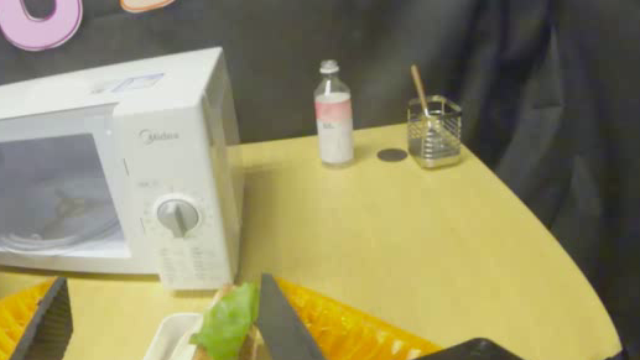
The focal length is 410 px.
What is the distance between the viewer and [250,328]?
0.233m

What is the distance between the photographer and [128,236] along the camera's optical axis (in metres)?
0.359

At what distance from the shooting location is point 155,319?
35.6 centimetres

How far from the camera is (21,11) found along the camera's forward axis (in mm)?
585

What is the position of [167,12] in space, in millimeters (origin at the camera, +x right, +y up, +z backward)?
(-268, 352, -637)

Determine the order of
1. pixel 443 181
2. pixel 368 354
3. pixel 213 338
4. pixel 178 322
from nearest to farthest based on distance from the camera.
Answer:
pixel 368 354
pixel 213 338
pixel 178 322
pixel 443 181

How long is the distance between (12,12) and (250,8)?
526 millimetres

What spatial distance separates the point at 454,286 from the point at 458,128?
1.047ft

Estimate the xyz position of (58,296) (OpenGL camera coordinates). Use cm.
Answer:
(-8.6, -5.2, -11.4)

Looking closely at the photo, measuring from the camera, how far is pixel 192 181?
33.0cm

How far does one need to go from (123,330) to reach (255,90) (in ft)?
1.798

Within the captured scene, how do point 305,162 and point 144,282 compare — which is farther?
point 305,162

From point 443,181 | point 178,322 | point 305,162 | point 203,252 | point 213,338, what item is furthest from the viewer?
point 305,162

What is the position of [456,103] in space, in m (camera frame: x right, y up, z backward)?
(0.298, 0.162, -0.794)

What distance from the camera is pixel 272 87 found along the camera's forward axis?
735 millimetres

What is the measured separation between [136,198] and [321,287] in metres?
0.214

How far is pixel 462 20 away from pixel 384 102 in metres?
0.250

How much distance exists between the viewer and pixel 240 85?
72.7 centimetres

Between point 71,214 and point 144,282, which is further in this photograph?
point 71,214

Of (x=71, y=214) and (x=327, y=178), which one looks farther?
(x=327, y=178)

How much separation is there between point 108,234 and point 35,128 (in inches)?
7.03

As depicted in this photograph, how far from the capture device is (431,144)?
2.048 feet

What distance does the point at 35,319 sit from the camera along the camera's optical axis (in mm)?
93
